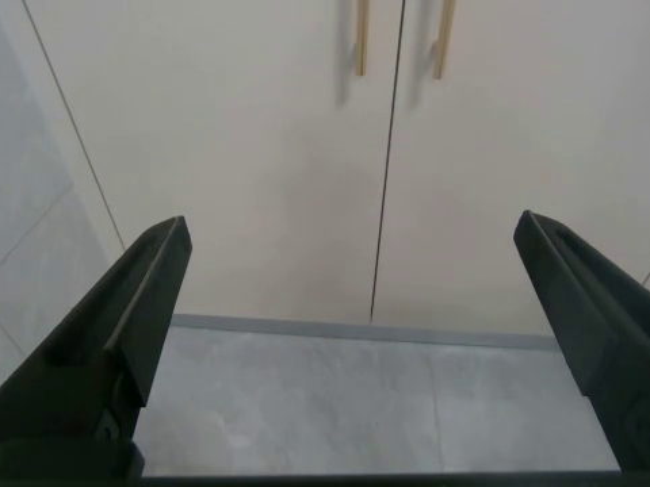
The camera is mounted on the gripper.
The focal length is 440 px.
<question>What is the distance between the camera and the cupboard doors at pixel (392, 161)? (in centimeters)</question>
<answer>About 55.6 cm</answer>
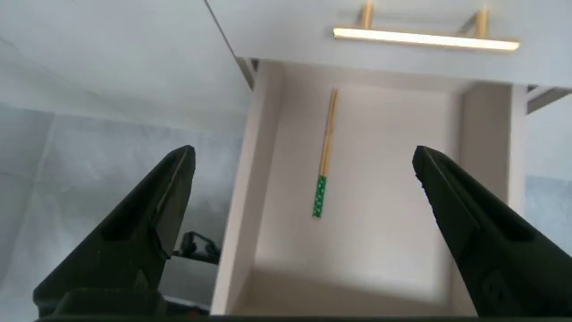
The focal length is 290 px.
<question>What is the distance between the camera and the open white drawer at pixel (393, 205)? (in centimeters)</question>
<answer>About 49.8 cm</answer>
